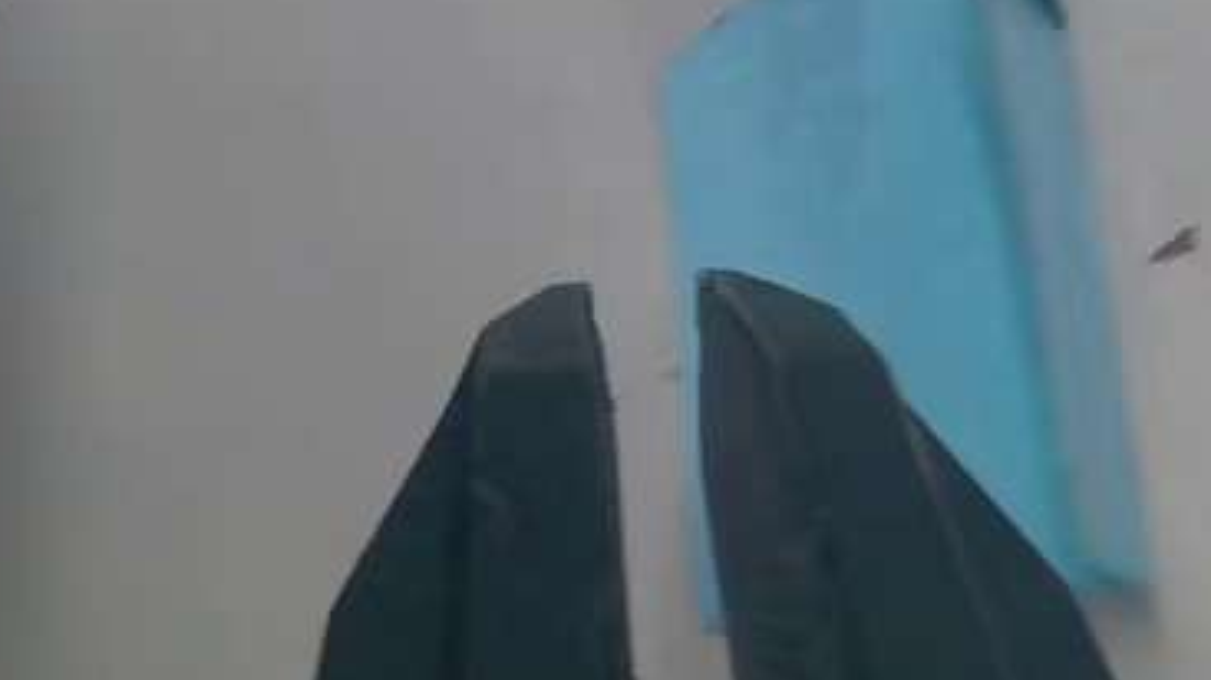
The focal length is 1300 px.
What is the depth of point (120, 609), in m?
0.15
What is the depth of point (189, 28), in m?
0.20
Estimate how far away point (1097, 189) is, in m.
0.16
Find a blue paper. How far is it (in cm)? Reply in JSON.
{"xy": [876, 123], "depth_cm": 16.0}
